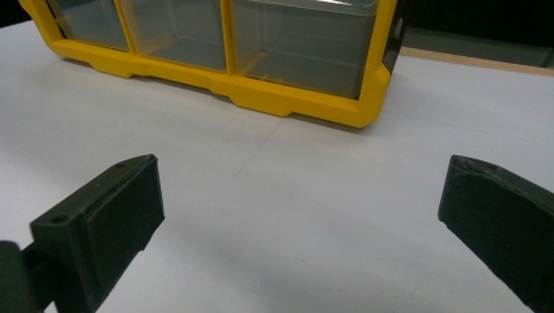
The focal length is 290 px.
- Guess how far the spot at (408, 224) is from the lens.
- 6.6 inches
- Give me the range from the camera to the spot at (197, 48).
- 10.2 inches
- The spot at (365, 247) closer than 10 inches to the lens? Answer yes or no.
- yes
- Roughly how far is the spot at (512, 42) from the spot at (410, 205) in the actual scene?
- 54.4 inches
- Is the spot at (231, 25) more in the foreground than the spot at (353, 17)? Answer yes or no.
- no
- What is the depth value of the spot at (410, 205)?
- 7.0 inches
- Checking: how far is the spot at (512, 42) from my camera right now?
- 44.7 inches
